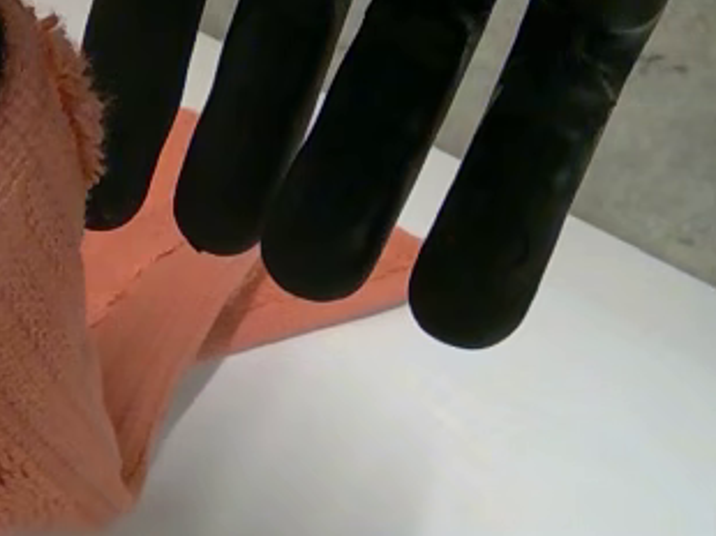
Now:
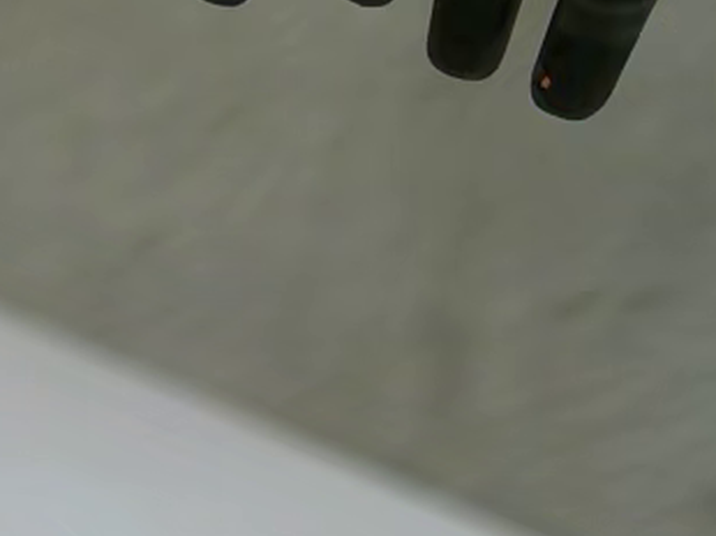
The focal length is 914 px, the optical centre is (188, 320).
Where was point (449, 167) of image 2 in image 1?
out of view
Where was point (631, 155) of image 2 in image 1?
out of view
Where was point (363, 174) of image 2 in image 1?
out of view
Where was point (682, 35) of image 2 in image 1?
out of view
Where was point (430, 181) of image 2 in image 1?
out of view
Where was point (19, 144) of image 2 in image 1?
out of view
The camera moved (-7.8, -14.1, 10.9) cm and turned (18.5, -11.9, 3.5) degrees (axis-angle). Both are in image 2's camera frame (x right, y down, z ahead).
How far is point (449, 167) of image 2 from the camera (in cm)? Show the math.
Match in image 1: out of view, so can't triangulate
Depth ≈ 57.4 cm
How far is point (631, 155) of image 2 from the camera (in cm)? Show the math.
Match in image 1: out of view, so can't triangulate
Depth ≈ 51.8 cm
